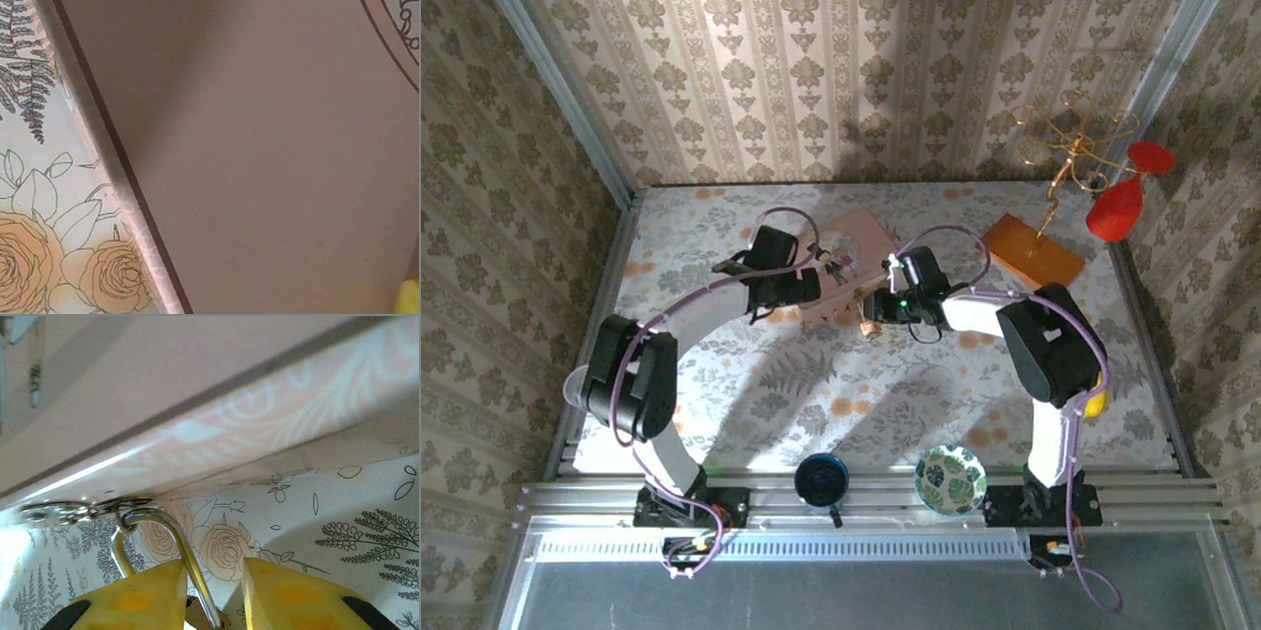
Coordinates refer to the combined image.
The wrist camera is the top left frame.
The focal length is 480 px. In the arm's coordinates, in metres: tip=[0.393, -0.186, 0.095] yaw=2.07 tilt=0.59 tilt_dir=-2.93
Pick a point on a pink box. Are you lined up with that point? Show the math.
Pink box: at (273, 84)
Going straight down, the gripper lands at: (152, 310)
Error right in the picture ≈ 0.025 m
Error up in the picture ≈ 0.043 m
Picture right, in the arm's axes = (cos(yaw), sin(yaw)) = (cos(2.07), sin(2.07)) = (-0.479, 0.878)
Picture up, in the arm's axes = (-sin(yaw), cos(yaw)) = (-0.878, -0.479)
Move = error right × picture right + error up × picture up = 0.025 × (-0.479, 0.878) + 0.043 × (-0.878, -0.479) = (-0.050, 0.001) m
Goal = tip + move = (0.393, -0.186) + (-0.050, 0.001) = (0.343, -0.185) m
Length of the move = √((-0.050)² + 0.001²) = 0.050 m
Lined up (within 0.02 m)? 0.050 ≥ 0.02, so no
